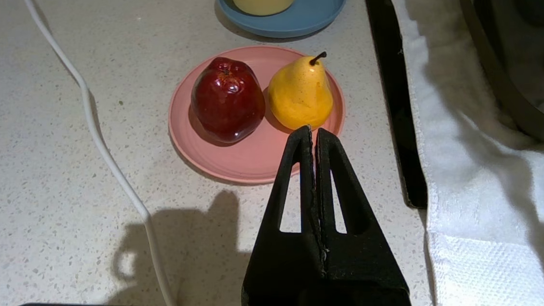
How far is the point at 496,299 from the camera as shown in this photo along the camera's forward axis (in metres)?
0.26

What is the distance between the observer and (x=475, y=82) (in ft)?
1.28

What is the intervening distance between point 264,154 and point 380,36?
0.27 metres

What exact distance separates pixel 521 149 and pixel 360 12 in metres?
0.30

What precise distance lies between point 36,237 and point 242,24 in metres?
0.35

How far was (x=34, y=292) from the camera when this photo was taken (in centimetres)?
27.8

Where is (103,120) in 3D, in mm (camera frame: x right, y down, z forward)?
(-202, -39, 378)

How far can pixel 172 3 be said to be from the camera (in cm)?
50.5

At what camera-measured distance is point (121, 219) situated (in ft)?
1.02

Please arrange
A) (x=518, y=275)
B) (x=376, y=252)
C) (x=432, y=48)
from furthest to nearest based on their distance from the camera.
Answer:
(x=432, y=48) > (x=518, y=275) > (x=376, y=252)

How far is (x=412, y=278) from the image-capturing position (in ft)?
0.90

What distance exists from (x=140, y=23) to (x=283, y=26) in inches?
8.61

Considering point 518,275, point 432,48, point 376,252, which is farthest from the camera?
point 432,48

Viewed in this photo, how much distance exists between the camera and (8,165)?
347 mm

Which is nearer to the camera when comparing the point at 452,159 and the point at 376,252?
the point at 376,252

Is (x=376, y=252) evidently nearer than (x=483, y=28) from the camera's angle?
Yes

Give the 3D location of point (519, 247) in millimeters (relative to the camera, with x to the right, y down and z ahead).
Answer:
(227, 87, 279)

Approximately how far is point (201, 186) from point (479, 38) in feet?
1.17

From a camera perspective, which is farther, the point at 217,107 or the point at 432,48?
the point at 432,48

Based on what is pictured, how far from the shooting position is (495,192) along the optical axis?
0.992 feet

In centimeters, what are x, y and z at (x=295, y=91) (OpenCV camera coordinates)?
(2.3, -6.0, 30.8)

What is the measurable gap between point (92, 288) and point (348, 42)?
42.8 cm

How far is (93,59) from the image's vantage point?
0.44 metres
